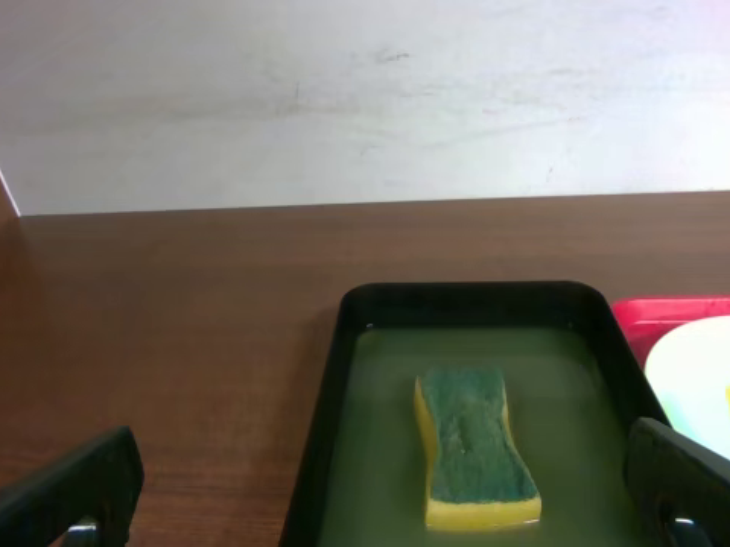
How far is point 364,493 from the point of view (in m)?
0.266

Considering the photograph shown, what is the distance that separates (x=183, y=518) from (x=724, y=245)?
0.519 metres

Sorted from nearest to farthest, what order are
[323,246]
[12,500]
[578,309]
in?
[12,500] < [578,309] < [323,246]

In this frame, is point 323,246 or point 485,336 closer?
point 485,336

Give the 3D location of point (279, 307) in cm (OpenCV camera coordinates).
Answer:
(-7.5, 3.0, 44.0)

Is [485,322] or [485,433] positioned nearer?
[485,433]

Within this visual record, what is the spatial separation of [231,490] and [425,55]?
47.3 cm

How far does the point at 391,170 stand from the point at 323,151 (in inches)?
3.46

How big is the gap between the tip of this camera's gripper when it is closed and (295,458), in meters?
0.220

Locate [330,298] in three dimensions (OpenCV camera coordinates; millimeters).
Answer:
(-30, 23, 446)

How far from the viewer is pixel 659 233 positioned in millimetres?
500

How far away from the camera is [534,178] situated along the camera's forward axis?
23.55 inches

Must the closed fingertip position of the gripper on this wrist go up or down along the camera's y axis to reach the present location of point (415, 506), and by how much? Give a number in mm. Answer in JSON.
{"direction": "down", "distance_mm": 88}

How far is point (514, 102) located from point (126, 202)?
518mm

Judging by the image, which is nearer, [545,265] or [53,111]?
[545,265]

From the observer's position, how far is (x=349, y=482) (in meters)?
0.272

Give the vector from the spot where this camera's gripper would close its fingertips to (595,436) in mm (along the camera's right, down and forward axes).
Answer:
(132, 62, 188)

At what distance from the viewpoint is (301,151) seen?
0.616 metres

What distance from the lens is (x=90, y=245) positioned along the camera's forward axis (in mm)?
592

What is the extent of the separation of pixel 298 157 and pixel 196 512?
44.5 cm

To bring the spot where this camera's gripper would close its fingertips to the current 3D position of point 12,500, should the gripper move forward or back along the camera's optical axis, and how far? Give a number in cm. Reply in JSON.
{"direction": "back", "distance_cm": 2.8}

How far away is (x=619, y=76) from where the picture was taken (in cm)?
53.0

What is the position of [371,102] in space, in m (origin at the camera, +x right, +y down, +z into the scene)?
(0.009, -0.200, 0.578)

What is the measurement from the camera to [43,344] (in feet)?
1.396

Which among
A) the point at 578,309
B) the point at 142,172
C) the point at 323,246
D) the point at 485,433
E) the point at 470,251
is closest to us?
the point at 485,433

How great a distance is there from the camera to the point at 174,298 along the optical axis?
0.470 meters

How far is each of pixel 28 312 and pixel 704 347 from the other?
56.8cm
